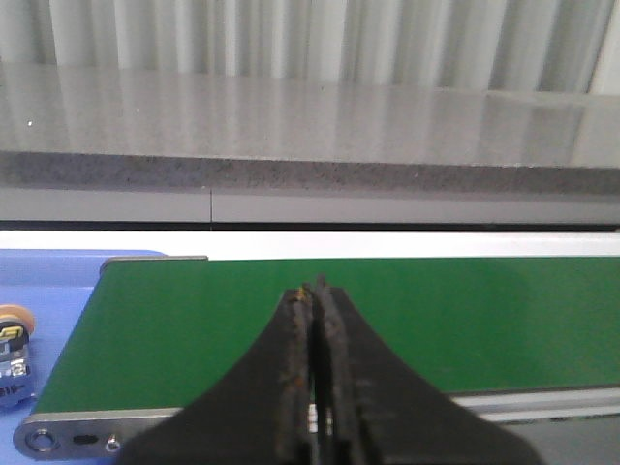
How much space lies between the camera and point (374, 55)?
1123 mm

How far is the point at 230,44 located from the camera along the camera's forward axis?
106.3 centimetres

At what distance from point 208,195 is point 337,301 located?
46.6 centimetres

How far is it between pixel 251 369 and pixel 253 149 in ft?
1.636

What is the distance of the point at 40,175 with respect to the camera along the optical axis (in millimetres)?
520

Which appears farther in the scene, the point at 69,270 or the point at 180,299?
the point at 69,270

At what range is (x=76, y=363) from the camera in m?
0.267

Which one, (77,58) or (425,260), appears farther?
(77,58)

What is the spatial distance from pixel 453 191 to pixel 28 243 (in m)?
0.487

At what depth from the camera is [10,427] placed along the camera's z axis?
0.304 meters

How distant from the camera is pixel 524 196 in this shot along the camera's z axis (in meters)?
0.602

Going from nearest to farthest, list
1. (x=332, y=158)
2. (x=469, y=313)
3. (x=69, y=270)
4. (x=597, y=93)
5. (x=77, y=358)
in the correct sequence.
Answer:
(x=77, y=358), (x=469, y=313), (x=69, y=270), (x=332, y=158), (x=597, y=93)

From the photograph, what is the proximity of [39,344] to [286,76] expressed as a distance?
0.858m

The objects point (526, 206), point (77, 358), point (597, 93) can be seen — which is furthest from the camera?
point (597, 93)

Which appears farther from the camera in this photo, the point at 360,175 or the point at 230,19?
the point at 230,19

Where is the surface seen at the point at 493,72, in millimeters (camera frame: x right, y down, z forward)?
(451, -342, 1179)

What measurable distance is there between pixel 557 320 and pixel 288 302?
28.7 cm

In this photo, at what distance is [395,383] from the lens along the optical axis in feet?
0.244

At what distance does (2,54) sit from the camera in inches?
39.80

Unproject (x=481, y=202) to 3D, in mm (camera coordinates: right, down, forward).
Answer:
(216, -10, 601)

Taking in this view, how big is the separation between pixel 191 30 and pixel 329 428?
1.084 m

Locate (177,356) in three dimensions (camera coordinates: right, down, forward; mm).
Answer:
(-77, 84, 277)

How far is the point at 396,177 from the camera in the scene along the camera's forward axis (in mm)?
565
